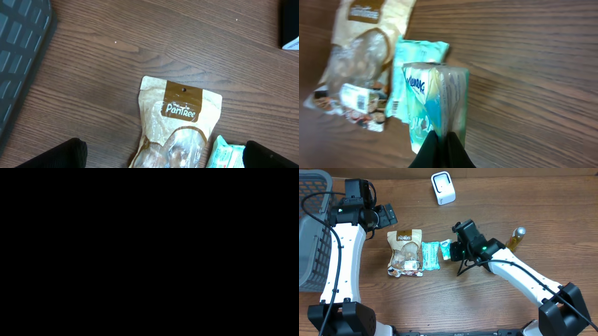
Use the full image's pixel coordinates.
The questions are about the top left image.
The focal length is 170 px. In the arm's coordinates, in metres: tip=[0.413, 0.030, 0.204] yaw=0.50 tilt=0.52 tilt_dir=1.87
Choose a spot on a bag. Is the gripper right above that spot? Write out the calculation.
Bag: pixel (175, 130)
Where the gripper would land: (149, 115)
Gap right in the image ≈ 0.045 m
Gap up in the image ≈ -0.027 m
Image right, in the arm's axes = (cos(yaw), sin(yaw)) = (cos(0.50), sin(0.50)) = (0.878, 0.479)
Image up, in the arm's axes = (-sin(yaw), cos(yaw)) = (-0.479, 0.878)
Move = gap right * image right + gap up * image up = 0.045 * (0.878, 0.479) + (-0.027) * (-0.479, 0.878) = (0.052, -0.002) m
Target = tip + move = (0.413, 0.030) + (0.052, -0.002) = (0.465, 0.028) m
Distance to move = sqrt(0.052^2 + (-0.002)^2) = 0.052 m
Lined up (within 0.02 m)? 0.052 >= 0.02, so no
